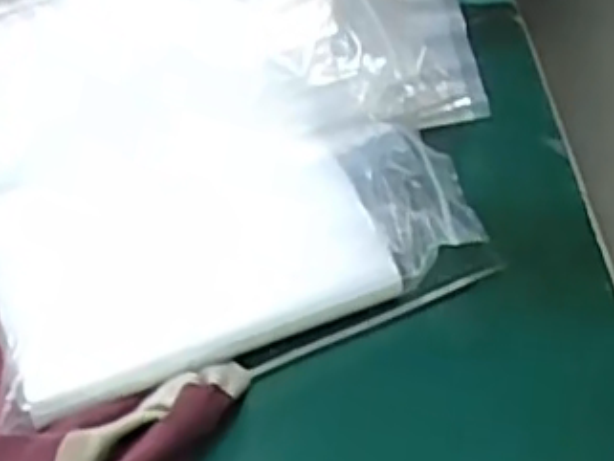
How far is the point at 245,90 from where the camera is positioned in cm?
49.5

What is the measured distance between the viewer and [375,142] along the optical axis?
468 mm

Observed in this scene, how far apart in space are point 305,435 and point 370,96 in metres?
0.188

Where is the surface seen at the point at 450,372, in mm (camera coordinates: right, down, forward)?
(53, 52, 404)

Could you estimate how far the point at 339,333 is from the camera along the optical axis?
433 mm

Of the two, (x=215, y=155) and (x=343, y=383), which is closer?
(x=343, y=383)

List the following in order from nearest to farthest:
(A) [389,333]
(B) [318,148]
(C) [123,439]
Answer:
(C) [123,439] → (A) [389,333] → (B) [318,148]

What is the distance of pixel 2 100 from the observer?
527 millimetres

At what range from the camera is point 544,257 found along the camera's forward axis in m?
0.453

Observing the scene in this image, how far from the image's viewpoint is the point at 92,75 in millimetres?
522

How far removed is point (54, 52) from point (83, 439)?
0.246m

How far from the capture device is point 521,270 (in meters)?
0.449

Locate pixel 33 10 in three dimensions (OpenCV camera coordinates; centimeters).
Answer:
(-15.0, -12.1, 59.4)

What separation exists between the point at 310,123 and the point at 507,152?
0.330ft

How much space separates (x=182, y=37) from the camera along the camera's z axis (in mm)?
533

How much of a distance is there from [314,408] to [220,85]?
0.170 metres

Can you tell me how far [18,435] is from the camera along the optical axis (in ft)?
1.277

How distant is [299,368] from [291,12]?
194 millimetres

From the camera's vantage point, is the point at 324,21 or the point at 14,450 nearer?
the point at 14,450

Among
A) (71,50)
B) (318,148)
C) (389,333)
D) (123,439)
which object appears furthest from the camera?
(71,50)

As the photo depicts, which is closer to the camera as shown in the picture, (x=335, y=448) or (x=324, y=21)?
(x=335, y=448)

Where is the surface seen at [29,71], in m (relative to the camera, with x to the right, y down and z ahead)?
(-0.139, -0.080, 0.542)

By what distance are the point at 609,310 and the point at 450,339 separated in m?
0.062
